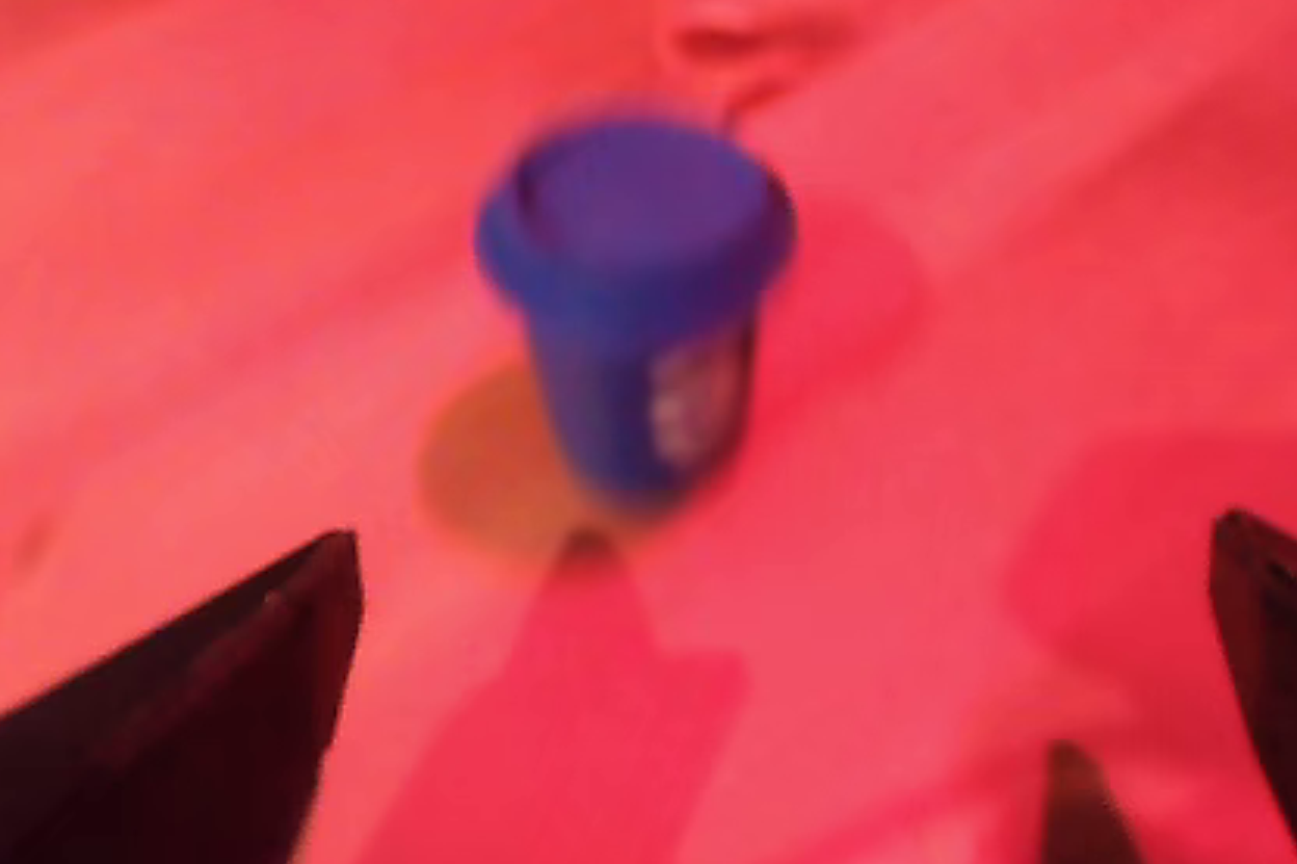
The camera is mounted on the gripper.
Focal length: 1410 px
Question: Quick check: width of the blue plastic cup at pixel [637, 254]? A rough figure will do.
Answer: around 3 centimeters

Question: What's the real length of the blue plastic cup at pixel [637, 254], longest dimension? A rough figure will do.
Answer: around 4 centimeters

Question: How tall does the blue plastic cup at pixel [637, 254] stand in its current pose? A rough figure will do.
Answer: around 4 centimeters

